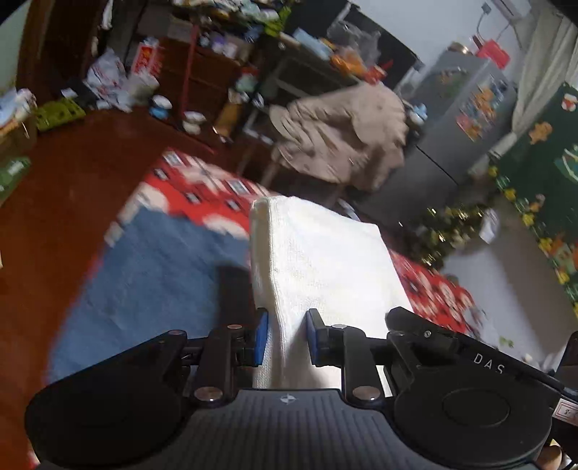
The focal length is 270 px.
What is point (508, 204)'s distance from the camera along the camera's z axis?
114.2 cm

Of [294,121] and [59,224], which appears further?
[294,121]

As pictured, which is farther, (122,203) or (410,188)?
(410,188)

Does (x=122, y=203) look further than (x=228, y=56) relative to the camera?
No

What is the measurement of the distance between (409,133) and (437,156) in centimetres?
22.9

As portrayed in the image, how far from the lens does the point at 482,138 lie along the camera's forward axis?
125.4 centimetres

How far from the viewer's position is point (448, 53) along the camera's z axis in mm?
1271

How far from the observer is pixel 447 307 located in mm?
613

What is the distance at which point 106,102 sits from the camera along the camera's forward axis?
1.171 m

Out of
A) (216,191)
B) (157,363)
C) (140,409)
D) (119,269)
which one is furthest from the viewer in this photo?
(216,191)

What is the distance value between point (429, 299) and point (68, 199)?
1.257 meters

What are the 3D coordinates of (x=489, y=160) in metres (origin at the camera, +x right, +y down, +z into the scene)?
(1.182, -0.538, 1.178)

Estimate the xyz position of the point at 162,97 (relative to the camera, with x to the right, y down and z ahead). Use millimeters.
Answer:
(-791, -969, 1343)

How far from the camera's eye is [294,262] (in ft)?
0.571

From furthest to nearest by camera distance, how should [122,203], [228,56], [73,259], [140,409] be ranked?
[228,56] → [122,203] → [73,259] → [140,409]

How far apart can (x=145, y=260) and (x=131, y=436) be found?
0.812 ft

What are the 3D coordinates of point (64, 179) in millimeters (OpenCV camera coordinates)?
(-934, -304, 795)

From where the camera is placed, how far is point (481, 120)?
1.175 meters

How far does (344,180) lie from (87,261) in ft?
3.198

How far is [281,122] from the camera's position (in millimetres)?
992

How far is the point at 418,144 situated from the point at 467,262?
31.43 inches

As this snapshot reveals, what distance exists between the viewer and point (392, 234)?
183.3 cm

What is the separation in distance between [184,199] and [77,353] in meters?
0.274
